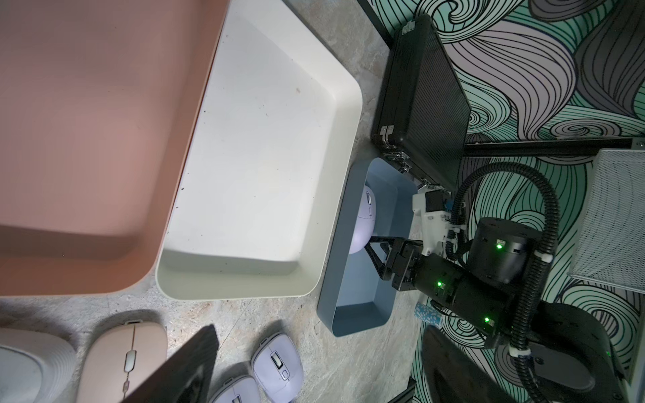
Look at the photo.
Operator: what sideways move puts the gripper in line with the pink tray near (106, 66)?
a) 6.2 inches to the right
b) 6.2 inches to the left
Robot: b)
Operator: whats the distance gripper tips -> the bluish-white mouse near (276, 363)
a) 15.9 inches
b) 9.5 inches
Robot: b)
Operator: Tell me whether the hand should shift up or down, as the wrist camera sees it, to point at the pink tray.
a) up
b) down
Robot: a)
